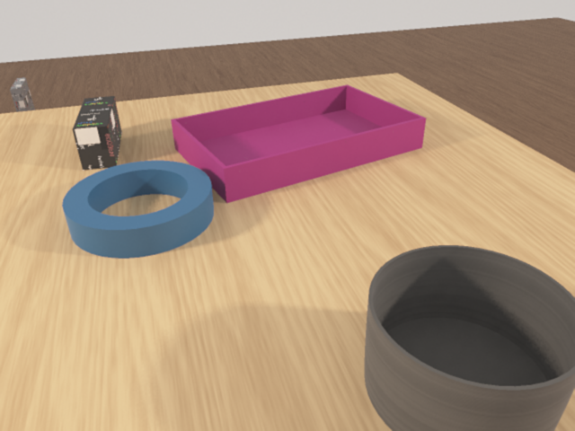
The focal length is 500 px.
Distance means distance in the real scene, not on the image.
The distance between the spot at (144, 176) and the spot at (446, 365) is 28.4 cm.
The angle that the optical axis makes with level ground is 31°.
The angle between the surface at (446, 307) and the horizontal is 87°.
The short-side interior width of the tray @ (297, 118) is 12.5 cm.
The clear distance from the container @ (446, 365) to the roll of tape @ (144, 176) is 15.9 cm.
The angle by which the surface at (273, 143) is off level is 0°.
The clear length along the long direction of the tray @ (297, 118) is 20.9 cm.
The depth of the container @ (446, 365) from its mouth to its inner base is 4.9 cm.
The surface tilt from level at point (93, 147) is 90°.
